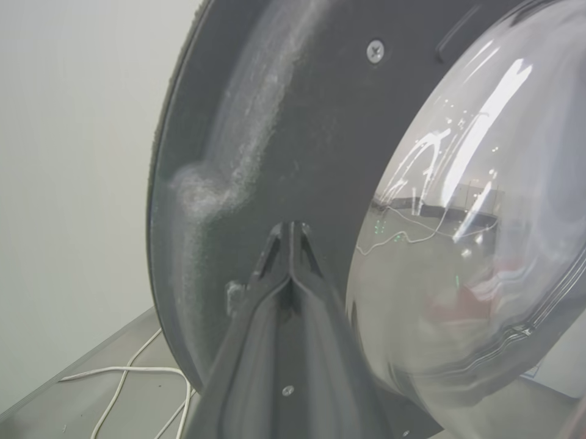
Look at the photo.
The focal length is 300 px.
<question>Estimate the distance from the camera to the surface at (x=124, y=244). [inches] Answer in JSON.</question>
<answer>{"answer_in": 29.4}</answer>
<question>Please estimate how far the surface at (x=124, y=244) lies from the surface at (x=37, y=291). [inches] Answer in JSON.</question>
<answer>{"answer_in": 7.6}</answer>
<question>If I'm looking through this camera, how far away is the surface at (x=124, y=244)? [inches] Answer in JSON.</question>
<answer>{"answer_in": 29.5}</answer>
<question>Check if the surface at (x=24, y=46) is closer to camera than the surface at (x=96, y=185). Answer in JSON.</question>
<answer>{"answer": true}</answer>
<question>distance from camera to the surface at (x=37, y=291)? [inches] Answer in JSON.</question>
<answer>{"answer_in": 25.8}</answer>
